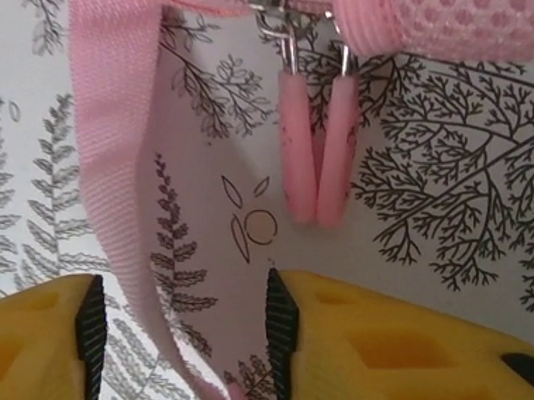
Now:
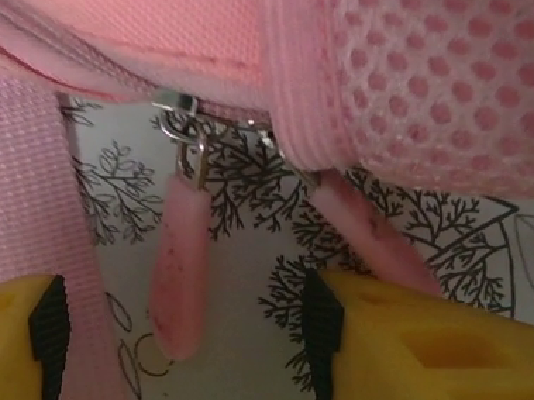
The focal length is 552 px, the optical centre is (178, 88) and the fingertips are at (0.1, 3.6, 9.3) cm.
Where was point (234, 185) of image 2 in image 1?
[329, 88]
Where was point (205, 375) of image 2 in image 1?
[303, 245]
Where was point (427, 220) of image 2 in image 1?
[506, 117]
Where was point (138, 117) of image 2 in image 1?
[249, 34]
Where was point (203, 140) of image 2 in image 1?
[293, 34]
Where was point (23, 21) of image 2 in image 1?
out of view
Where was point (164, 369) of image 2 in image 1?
[269, 239]
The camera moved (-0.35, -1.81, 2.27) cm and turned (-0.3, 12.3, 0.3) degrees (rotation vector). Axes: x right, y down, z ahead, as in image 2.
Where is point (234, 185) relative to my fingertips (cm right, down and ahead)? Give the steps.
In image 1: (329, 88)
Lens distortion: small
With the camera's turn undone = (329, 88) rotated by (0.3, -12.3, -0.3) degrees = (207, 85)
Parallax in y = 85 - 185 = -100 px
Pixels from centre = 85 - 88 = -3 px
Depth = (focal length · move down - pixels from centre · move ahead) / parallax = (552 · (-1.81) - (-3) · 2.27) / (-100) = (-999.12 - (-6.81)) / (-100) = -992.31 / (-100) = 9.9 cm
Right of the camera = (x - centre x) · depth / focal length = (234 - 178) · 9.9 / 552 = 1.0 cm
Down from the camera = (y - centre y) · depth / focal length = (185 - 88) · 9.9 / 552 = 1.7 cm
From the fingertips = (right, down, depth) - fingertips = (1.0, 1.7, 9.9) - (0.1, 3.6, 9.3) = (0.9, -1.9, 0.6) cm
If I closed now, would that point be between the fingertips? maybe
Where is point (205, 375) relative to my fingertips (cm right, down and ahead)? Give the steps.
In image 1: (303, 245)
Lens distortion: small
With the camera's turn undone = (303, 245) rotated by (0.3, -12.3, -0.3) degrees = (183, 238)
Parallax in y = 238 - 375 = -137 px
Pixels from centre = 238 - 88 = 150 px
Depth = (focal length · move down - pixels from centre · move ahead) / parallax = (552 · (-1.81) - 150 · 2.27) / (-137) = (-999.12 - 340.5) / (-137) = -1339.62 / (-137) = 9.8 cm
Right of the camera = (x - centre x) · depth / focal length = (205 - 178) · 9.8 / 552 = 0.5 cm
Down from the camera = (y - centre y) · depth / focal length = (375 - 88) · 9.8 / 552 = 5.1 cm
From the fingertips = (right, down, depth) - fingertips = (0.5, 5.1, 9.8) - (0.1, 3.6, 9.3) = (0.4, 1.5, 0.5) cm
If I closed now, would that point be between the fingertips? maybe
